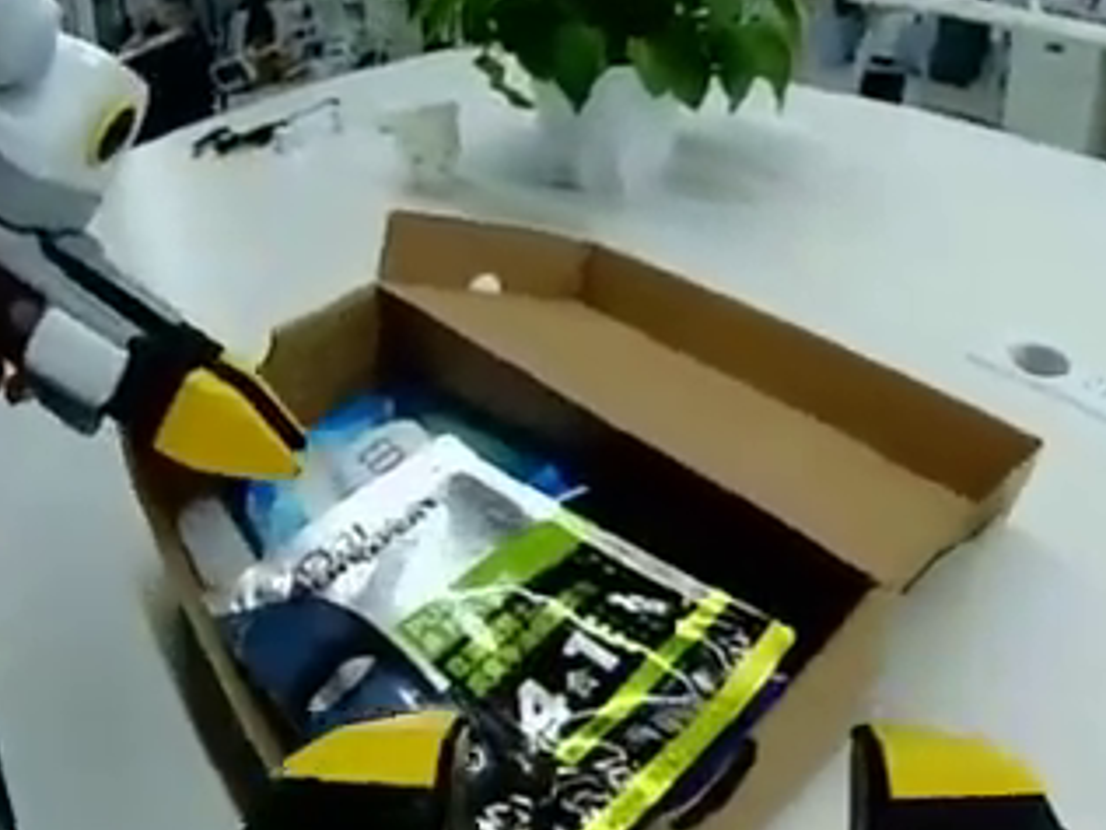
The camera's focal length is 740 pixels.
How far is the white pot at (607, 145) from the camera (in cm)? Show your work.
Actual span ≈ 13.8 cm
Opposite edges: (542, 144), (680, 122)
Span in the image = sqrt((680 - 542)^2 + (144 - 122)^2) = 140 px
Depth = focal length * actual span / span in the image = 740 * 13.8 / 140 = 72.9 cm
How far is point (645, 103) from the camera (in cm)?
66.7
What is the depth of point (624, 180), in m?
0.706
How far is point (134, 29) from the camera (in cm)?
434.5
